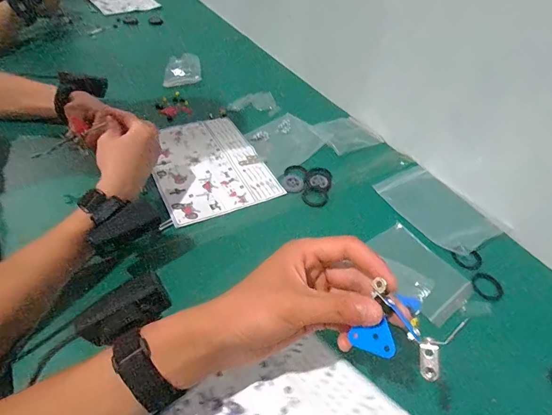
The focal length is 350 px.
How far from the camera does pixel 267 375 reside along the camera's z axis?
33.9 cm

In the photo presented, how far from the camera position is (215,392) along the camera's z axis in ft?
1.076

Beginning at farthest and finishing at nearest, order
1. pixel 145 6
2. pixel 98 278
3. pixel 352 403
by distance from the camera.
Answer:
1. pixel 145 6
2. pixel 98 278
3. pixel 352 403

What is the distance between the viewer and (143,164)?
0.439 metres

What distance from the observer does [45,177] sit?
0.480m

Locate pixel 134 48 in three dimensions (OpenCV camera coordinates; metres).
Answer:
(-0.423, -0.476, 1.062)

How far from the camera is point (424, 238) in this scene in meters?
0.483

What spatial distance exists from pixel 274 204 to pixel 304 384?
0.815 ft

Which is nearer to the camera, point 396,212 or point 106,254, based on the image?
point 106,254

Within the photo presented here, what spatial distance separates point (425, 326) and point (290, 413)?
182mm

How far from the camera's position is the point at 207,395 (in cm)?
32.5

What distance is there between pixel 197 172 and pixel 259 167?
0.317 feet

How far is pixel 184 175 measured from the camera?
1.737 feet

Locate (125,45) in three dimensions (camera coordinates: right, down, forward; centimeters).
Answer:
(-43.4, -46.6, 102.0)

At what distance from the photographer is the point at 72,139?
1.541ft

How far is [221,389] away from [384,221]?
29.8 centimetres

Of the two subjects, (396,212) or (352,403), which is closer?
(352,403)

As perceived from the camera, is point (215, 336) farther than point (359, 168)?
No

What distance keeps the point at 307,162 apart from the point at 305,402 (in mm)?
370

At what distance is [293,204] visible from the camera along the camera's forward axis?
1.679ft

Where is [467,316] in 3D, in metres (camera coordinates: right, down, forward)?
(0.220, 0.124, 0.405)

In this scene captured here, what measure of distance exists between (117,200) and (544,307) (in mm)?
509

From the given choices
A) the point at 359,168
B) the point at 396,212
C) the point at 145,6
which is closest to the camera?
the point at 396,212
